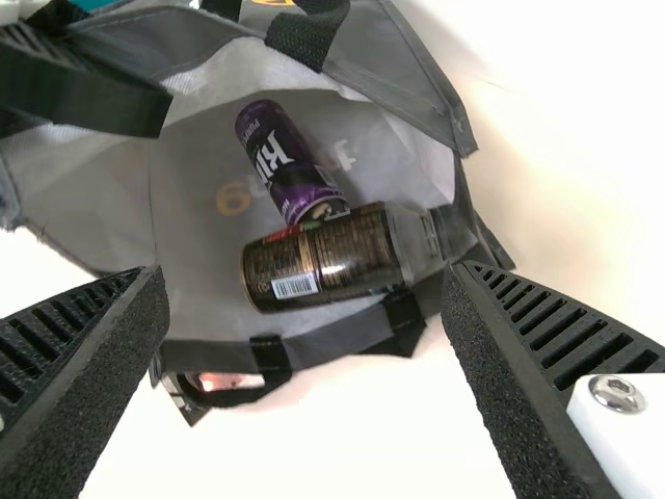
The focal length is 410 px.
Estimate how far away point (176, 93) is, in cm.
18.6
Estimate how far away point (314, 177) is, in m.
0.346
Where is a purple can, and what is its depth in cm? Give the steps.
Location: (303, 191)
Endpoints: (263, 181), (310, 150)
Size in the image = √((310 − 263)² + (181 − 150)²) = 56 px
True size ≈ 5.0 cm
Depth = focal length × true size ÷ size in the image = 410 × 5.0 ÷ 56 = 36.6 cm
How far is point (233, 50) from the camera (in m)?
0.181
